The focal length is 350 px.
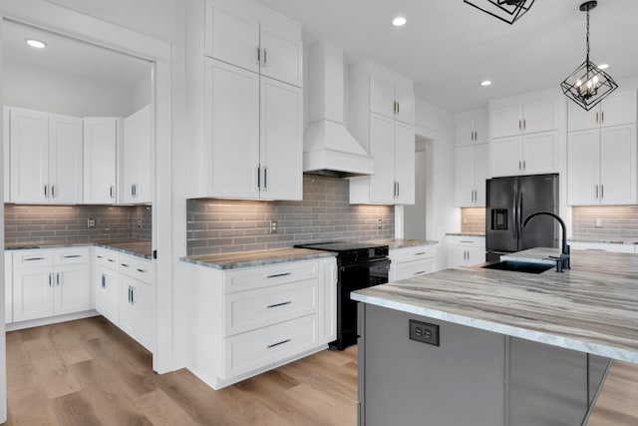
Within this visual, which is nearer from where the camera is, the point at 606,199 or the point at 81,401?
the point at 81,401

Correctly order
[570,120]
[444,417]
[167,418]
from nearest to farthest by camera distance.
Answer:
1. [444,417]
2. [167,418]
3. [570,120]

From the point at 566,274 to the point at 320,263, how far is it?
1743 millimetres

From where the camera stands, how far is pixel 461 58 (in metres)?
3.84

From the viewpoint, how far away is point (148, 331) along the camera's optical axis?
9.84ft

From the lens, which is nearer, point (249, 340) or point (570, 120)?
point (249, 340)

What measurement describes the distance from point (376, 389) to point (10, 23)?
2.80 meters

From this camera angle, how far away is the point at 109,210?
450 centimetres

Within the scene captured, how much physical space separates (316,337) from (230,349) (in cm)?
81

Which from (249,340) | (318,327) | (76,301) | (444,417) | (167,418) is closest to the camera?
(444,417)

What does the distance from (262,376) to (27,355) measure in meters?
2.10

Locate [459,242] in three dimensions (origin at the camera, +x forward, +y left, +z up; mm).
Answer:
(5660, -2260, -483)

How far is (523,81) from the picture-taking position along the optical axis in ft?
14.8

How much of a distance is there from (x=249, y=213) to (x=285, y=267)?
73 cm

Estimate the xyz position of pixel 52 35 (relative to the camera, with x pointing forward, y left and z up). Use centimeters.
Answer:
(218, 165, 110)

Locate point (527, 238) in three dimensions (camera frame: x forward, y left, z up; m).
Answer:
(4.70, -2.80, -0.35)

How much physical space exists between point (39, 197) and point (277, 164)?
2.86 m

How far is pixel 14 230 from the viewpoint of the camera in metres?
3.92

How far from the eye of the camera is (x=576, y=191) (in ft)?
15.5

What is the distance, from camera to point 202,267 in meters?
2.59

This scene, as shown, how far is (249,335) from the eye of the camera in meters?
2.51

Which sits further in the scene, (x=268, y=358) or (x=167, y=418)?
(x=268, y=358)

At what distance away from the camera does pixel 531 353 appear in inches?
47.1
